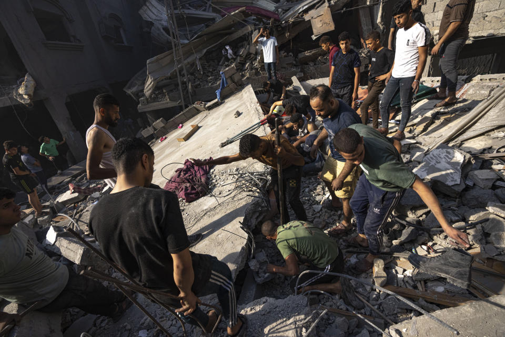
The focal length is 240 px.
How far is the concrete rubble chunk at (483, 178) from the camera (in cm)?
295.9
